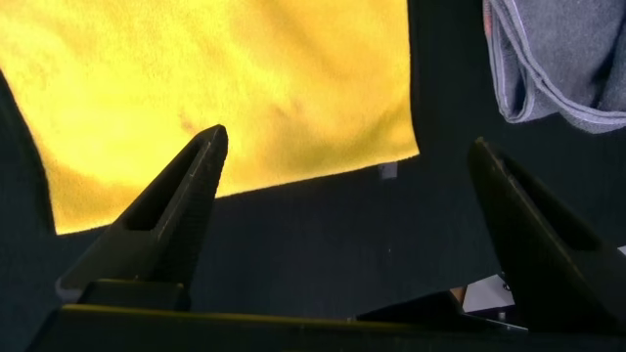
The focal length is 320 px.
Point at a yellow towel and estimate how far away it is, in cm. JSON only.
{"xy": [225, 79], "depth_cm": 22.2}
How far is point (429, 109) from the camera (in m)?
0.277
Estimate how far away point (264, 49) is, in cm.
21.9
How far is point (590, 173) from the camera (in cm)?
34.6
